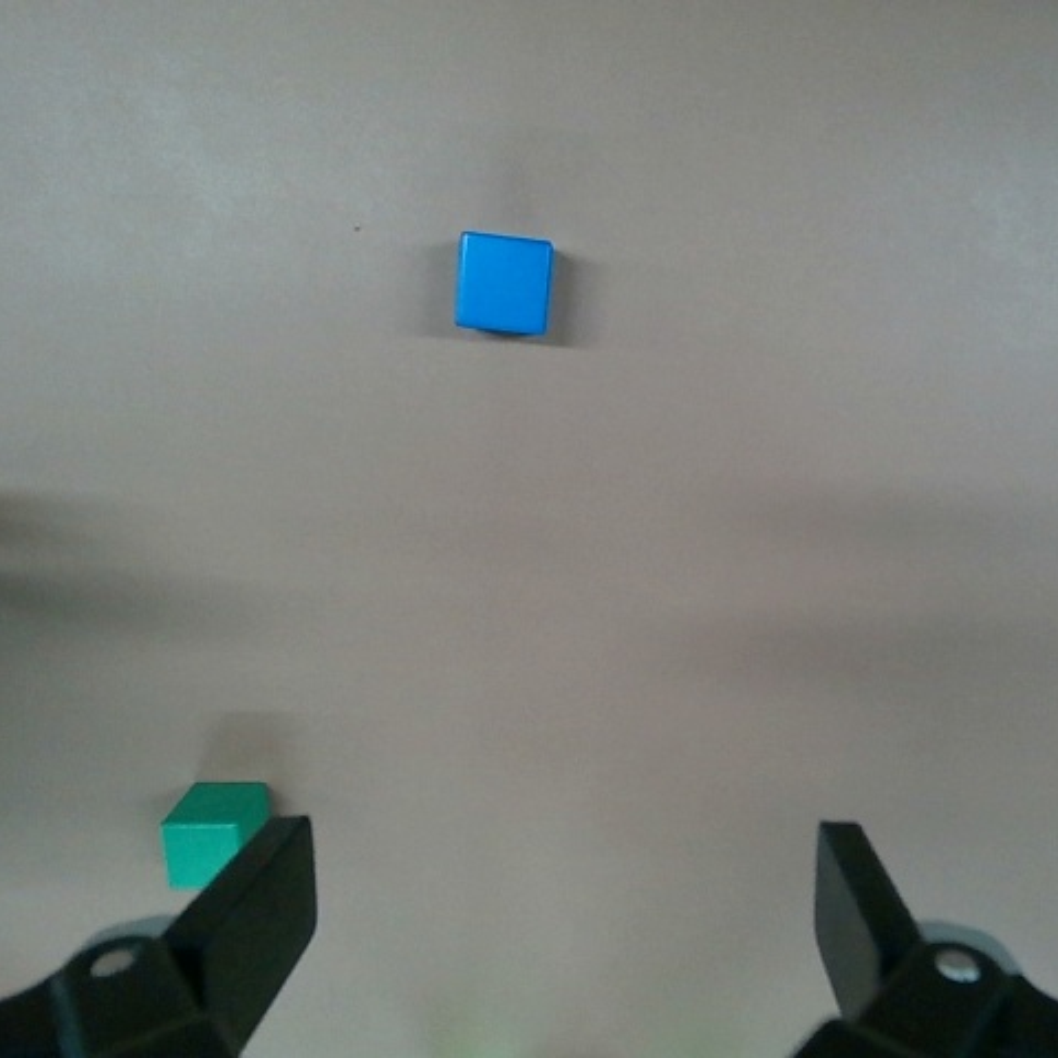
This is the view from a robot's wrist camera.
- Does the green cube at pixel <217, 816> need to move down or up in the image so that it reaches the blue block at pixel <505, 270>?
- up
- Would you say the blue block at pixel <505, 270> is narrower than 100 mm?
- yes
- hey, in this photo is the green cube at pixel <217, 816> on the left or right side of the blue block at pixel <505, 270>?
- left
